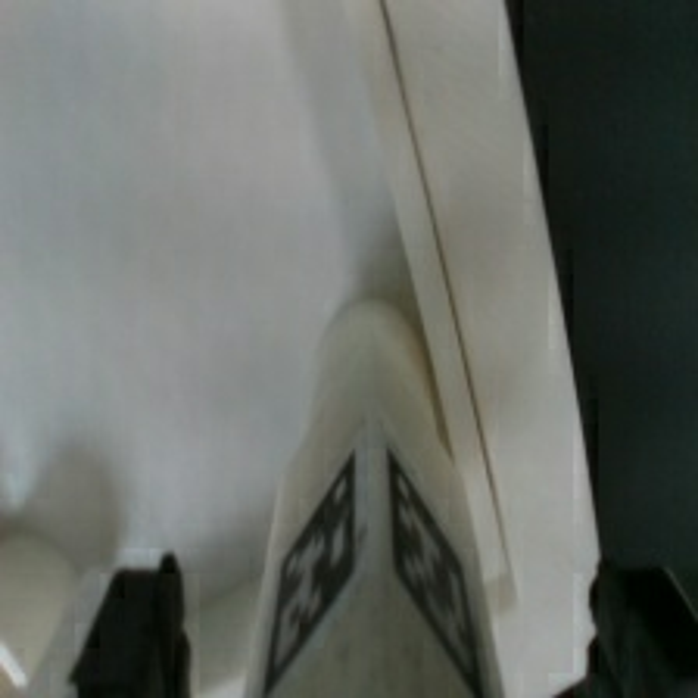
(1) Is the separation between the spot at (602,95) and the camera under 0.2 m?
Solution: yes
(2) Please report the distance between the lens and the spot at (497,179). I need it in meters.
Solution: 0.103 m from the camera.
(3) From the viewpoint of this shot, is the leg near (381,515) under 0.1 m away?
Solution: yes
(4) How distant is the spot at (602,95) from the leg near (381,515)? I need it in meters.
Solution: They're about 0.092 m apart.
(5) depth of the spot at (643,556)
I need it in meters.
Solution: Depth: 0.154 m.
